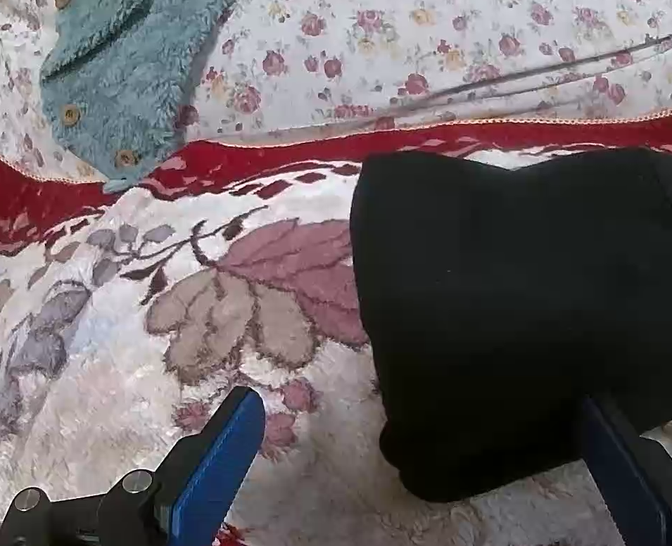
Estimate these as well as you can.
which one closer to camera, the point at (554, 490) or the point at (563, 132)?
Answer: the point at (554, 490)
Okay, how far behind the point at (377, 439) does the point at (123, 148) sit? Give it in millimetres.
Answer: 300mm
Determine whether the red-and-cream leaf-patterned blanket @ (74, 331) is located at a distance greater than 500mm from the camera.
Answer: no
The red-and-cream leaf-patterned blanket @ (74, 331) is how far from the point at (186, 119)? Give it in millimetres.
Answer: 309mm
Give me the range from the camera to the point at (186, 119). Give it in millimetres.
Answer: 461mm
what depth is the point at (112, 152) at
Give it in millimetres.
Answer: 468mm
